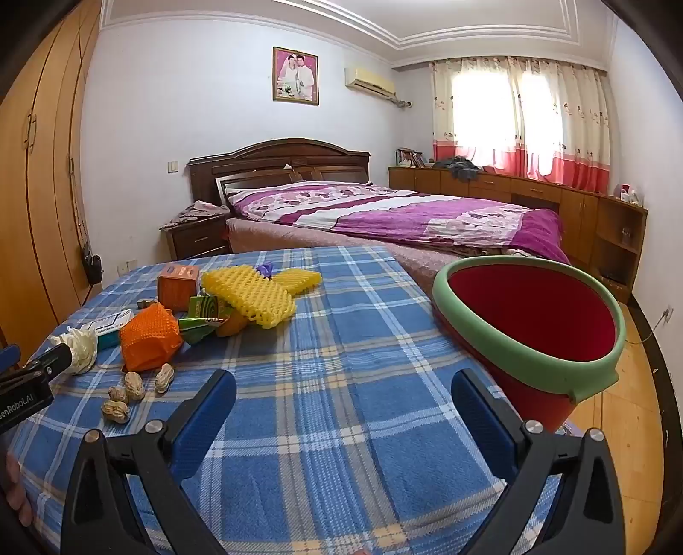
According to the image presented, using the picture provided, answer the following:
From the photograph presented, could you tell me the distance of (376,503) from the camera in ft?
0.33

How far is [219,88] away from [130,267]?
5.392ft

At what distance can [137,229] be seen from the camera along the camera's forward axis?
146.6cm

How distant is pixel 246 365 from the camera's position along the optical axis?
0.20 m

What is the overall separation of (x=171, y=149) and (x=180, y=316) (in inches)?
78.80

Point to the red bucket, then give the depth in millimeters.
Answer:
(529,327), 334 millimeters

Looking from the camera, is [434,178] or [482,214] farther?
[434,178]

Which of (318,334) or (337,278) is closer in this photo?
(318,334)

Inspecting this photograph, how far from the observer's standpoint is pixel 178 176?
62.29 inches

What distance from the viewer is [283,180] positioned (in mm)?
2160

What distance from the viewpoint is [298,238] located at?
1151 mm

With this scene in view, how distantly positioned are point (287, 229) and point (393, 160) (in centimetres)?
282.8

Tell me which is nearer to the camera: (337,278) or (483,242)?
(337,278)

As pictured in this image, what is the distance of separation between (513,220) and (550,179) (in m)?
2.21

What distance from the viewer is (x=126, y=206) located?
1.35 meters

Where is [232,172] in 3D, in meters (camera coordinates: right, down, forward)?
(-0.915, -1.031, 1.866)

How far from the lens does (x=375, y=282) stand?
1.143 feet

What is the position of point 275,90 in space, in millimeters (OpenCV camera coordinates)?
(-636, -1954, 1857)
